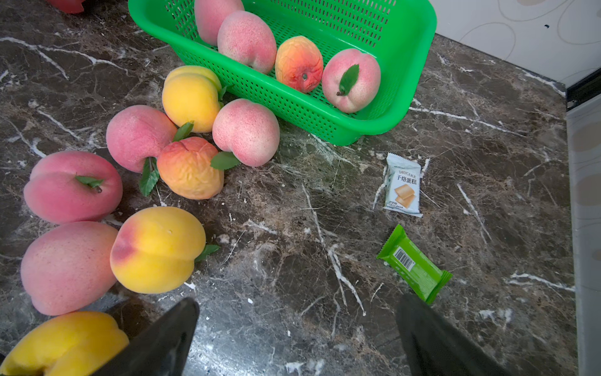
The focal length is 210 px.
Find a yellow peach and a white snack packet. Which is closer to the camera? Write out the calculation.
Yellow peach: at (161, 239), depth ≈ 19.7 cm
White snack packet: at (403, 170), depth ≈ 30.8 cm
Compare the depths: 19.7 < 30.8
Answer: yellow peach
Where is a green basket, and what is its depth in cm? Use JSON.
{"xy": [389, 29], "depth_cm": 35.3}
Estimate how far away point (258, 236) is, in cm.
27.7
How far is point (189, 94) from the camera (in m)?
0.253
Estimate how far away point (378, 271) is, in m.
0.275
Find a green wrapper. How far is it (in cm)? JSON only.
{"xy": [403, 256], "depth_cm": 26.7}
